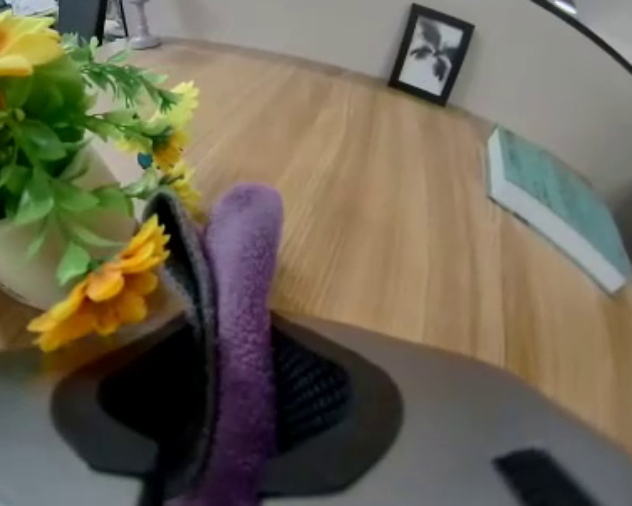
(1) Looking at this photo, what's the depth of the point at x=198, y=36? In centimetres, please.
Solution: 39.6 centimetres
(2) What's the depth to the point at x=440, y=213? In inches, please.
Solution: 9.9 inches
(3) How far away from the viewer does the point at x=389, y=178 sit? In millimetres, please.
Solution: 260 millimetres
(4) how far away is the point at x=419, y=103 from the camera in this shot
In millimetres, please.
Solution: 404 millimetres
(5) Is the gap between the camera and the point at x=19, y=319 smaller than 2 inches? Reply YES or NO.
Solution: NO
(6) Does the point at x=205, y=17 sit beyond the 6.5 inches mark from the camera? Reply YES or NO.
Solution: YES
